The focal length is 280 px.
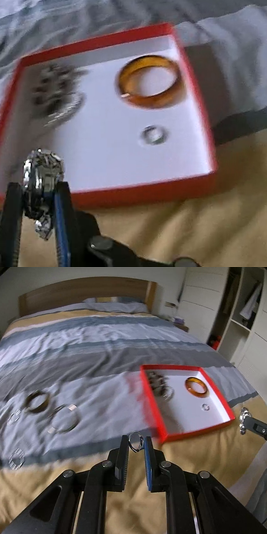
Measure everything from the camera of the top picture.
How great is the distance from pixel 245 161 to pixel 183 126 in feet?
0.239

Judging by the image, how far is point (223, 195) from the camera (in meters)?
0.226

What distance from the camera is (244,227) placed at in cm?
20.8

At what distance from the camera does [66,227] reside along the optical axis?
87 millimetres

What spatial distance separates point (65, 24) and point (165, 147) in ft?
1.008

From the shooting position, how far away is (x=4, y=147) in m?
0.272

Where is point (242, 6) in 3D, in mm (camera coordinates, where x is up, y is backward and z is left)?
(190, -391, -189)

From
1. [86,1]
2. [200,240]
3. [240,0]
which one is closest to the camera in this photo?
[200,240]

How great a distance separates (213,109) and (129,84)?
0.103 metres

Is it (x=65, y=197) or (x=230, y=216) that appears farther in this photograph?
(x=230, y=216)

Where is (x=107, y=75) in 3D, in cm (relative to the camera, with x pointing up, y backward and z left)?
(7.1, -33.9, 3.0)

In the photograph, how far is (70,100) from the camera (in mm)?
325

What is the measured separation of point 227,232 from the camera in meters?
0.207

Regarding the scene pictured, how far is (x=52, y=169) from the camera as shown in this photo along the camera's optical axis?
0.118m

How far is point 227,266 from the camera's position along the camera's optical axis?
0.191 meters

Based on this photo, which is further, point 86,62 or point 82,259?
point 86,62

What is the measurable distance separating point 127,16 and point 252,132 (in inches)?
10.91

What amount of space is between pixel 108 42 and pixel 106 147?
139 mm

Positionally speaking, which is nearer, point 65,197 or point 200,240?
point 65,197

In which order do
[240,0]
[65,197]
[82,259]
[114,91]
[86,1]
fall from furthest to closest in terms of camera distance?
[86,1] > [240,0] > [114,91] > [65,197] > [82,259]

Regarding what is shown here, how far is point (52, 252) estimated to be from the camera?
0.690 feet

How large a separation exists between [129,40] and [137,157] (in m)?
0.155

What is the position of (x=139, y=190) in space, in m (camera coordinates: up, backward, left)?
(-0.042, -0.208, -0.006)
